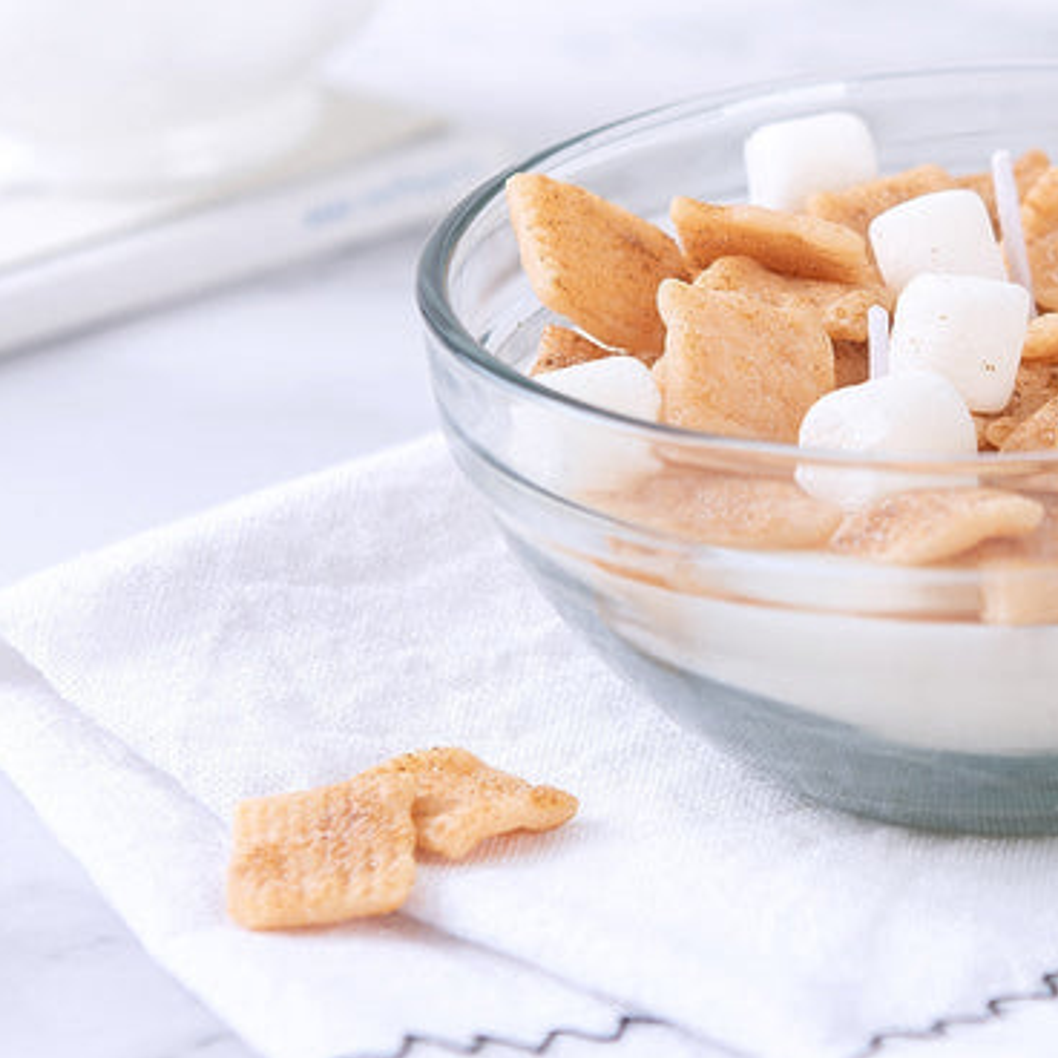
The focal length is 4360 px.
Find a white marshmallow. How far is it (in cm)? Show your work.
Position in the image: (884, 435)
Edges: (794, 470), (967, 406)
Size in pixels = sqrt((967 - 794)**2 + (470 - 406)**2) = 184 px
True size ~ 1.8 cm
Depth = focal length * true size / size in pixels = 4360 * 1.8 / 184 = 42.7 cm
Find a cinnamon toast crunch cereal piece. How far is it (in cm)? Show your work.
Position in the image: (728, 510)
Edges: (616, 501), (838, 521)
Size in pixels = sqrt((838 - 616)**2 + (521 - 501)**2) = 223 px
True size ~ 2.1 cm
Depth = focal length * true size / size in pixels = 4360 * 2.1 / 223 = 41.1 cm
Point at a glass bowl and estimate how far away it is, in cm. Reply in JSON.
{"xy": [1056, 596], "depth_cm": 40.0}
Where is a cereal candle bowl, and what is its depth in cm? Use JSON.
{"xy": [1013, 424], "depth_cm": 44.5}
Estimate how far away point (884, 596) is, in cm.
40.3
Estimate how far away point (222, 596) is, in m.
0.477
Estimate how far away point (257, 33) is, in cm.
60.4
